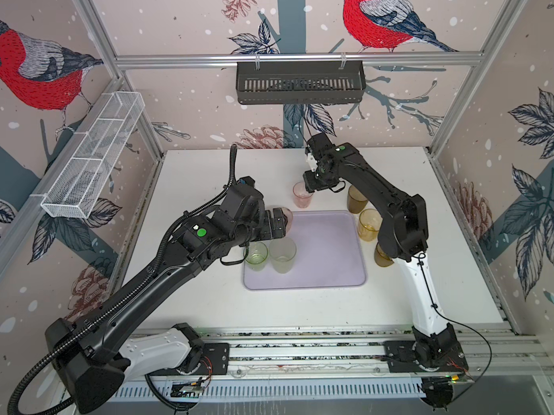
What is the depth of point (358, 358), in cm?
75.4
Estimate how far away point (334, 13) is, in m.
0.868
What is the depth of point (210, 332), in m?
0.814
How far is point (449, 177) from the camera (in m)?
1.170
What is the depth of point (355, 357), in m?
0.753
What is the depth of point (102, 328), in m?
0.398
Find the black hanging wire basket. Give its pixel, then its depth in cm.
(271, 83), 107.5 cm
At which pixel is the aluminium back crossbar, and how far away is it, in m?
(470, 59), 0.926 m
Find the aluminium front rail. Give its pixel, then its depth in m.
(506, 352), 0.767 m
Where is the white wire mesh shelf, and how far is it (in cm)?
(73, 194), 70.4 cm
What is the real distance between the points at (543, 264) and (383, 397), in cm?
52.6
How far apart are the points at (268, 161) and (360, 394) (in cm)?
83.4
